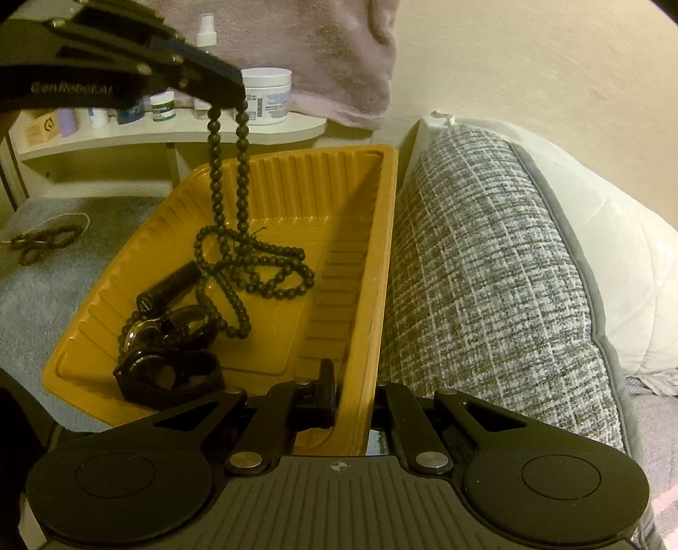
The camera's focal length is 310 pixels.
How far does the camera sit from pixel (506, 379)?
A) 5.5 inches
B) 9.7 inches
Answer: A
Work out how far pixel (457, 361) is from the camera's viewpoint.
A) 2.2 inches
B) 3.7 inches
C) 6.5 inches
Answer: C
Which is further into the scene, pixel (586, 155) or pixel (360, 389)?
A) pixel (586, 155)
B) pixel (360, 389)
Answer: A
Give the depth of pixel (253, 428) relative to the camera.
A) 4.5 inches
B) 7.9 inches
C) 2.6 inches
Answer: C
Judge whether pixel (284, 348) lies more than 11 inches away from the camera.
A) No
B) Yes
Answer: A
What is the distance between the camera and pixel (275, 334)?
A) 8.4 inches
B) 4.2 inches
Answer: A
